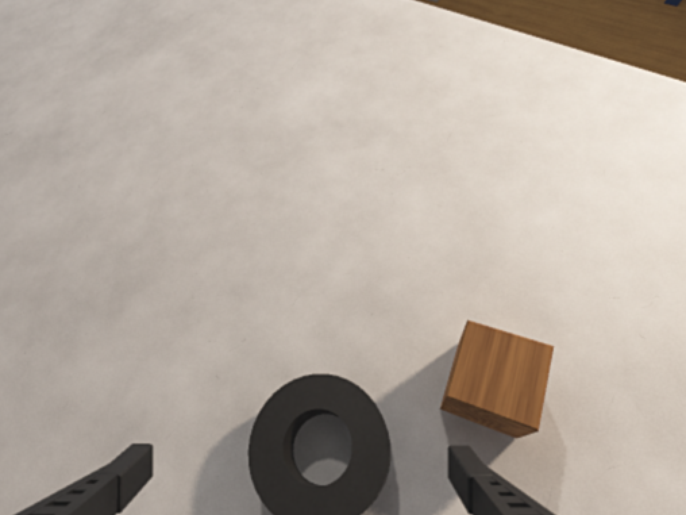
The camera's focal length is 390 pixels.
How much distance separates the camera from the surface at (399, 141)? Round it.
28 centimeters
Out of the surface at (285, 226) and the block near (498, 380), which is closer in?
the block near (498, 380)
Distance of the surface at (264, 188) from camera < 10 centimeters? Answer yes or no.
no
